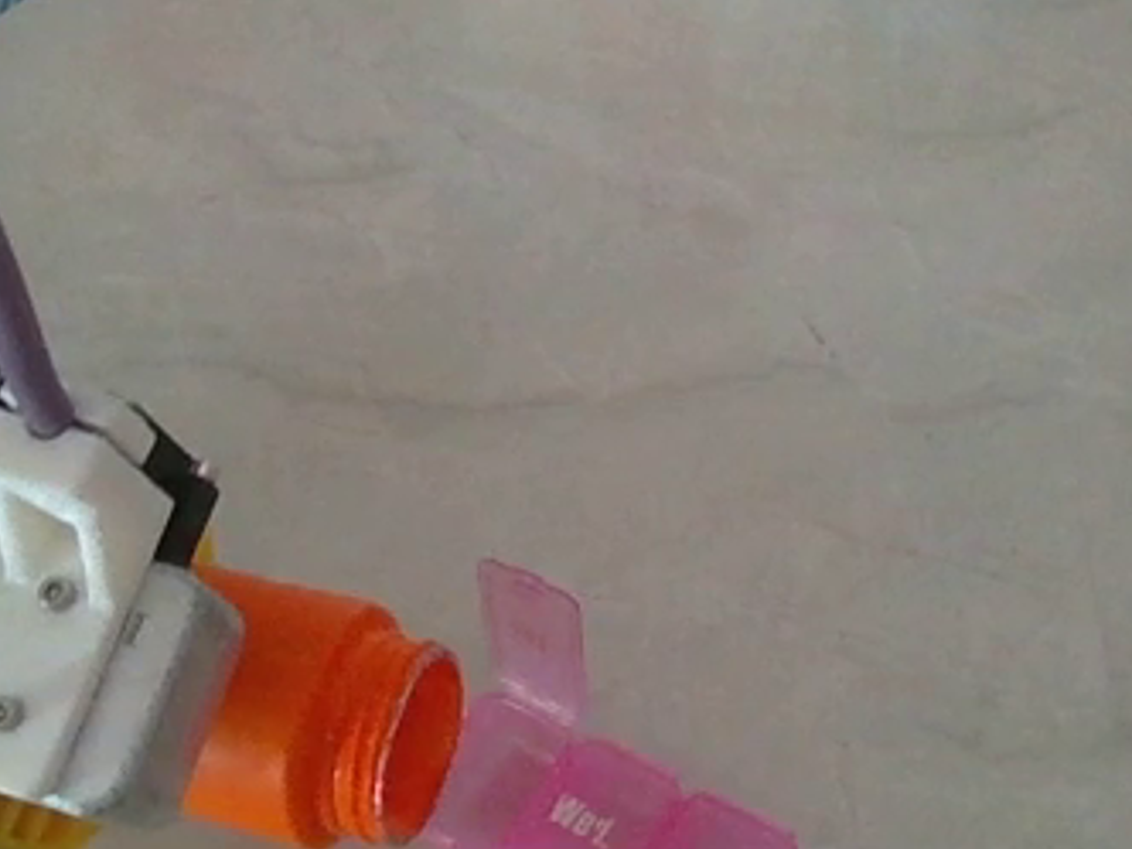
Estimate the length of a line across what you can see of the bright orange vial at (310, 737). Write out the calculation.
True span ≈ 4.6 cm
Edge pixels: (287, 842), (341, 599)
Span in pixels = √((341 - 287)² + (842 - 599)²) = 249 px
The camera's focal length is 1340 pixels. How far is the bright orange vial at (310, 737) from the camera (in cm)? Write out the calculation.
Distance from the camera = focal length × true span / span in pixels = 1340 × 4.6 / 249 = 24.8 cm
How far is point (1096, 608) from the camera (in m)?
0.327
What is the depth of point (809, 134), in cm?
48.5
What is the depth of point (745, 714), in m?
0.328
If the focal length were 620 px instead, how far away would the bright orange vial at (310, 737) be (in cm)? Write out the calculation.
Distance from the camera = focal length × true span / span in pixels = 620 × 4.6 / 249 = 11.5 cm
